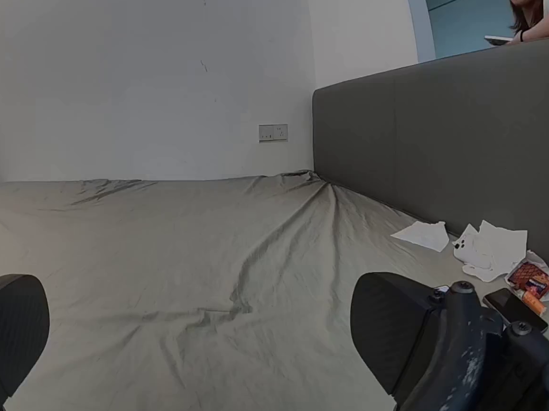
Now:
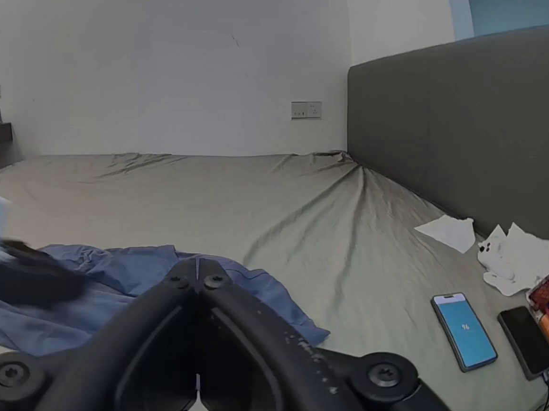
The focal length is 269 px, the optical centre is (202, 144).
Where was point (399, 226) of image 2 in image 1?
[376, 235]
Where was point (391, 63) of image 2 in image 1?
[356, 85]
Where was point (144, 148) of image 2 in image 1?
[114, 174]
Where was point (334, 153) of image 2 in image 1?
[302, 173]
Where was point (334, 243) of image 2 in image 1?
[319, 256]
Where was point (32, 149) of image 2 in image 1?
out of view
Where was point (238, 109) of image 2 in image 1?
[207, 134]
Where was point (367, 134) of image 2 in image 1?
[334, 153]
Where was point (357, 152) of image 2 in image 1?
[324, 170]
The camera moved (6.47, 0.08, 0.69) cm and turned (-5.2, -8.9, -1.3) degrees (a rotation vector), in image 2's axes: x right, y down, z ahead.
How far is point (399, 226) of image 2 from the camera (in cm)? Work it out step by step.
Same point in image 1: (376, 235)
Lens distortion: too large to triangulate
Depth by eye ≈ 56.1 cm
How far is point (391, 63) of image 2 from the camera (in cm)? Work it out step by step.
Same point in image 1: (356, 85)
Lens distortion: too large to triangulate
Depth by eye ≈ 89.5 cm
